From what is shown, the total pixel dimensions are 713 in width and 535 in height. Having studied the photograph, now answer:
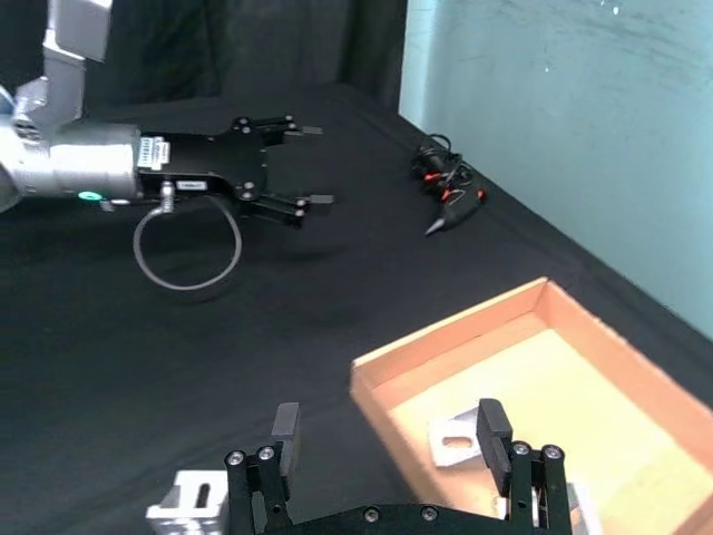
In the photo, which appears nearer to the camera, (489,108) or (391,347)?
(391,347)

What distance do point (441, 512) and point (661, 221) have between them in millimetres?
741

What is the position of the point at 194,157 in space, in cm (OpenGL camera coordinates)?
(-12.4, 8.5, -33.8)

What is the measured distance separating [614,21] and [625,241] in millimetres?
343

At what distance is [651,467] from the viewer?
0.309m

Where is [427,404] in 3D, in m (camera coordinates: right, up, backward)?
(0.054, -0.103, -0.331)

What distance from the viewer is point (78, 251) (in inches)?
16.83

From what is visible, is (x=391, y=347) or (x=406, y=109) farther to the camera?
(x=406, y=109)

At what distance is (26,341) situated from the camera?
0.346 meters

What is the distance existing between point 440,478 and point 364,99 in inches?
25.48

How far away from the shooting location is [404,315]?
0.400 m

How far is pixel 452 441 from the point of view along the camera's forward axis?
1.022ft

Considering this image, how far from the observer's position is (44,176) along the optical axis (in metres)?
0.305

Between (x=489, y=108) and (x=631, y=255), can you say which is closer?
(x=631, y=255)

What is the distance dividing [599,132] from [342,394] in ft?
2.146

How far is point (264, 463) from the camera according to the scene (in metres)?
0.134

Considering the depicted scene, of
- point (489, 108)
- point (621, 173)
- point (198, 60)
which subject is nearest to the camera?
point (621, 173)

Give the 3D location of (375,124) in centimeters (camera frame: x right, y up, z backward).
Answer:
(3.2, 22.9, -69.6)

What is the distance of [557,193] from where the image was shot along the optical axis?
0.828 metres

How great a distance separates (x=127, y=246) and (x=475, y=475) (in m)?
0.377

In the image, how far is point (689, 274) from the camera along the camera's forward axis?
2.171 feet

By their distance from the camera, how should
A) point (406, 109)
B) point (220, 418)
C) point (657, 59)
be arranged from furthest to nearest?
point (406, 109) > point (657, 59) > point (220, 418)

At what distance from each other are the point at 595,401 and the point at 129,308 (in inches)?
15.53
